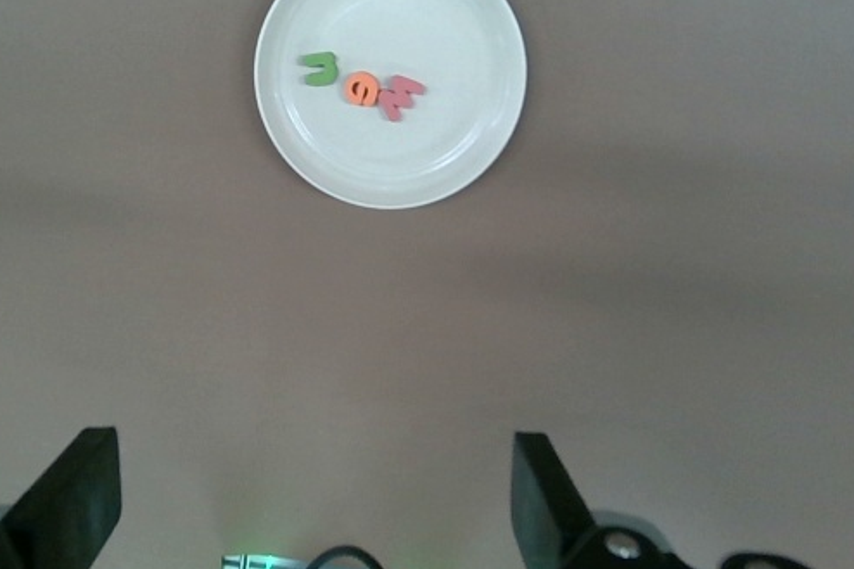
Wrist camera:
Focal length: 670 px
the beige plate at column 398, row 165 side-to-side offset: Right by 4.0 cm
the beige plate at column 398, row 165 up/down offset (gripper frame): Up by 4.7 cm
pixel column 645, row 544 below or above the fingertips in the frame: Below
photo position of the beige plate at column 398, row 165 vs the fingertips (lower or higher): Higher
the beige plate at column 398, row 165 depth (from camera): 53.0 cm
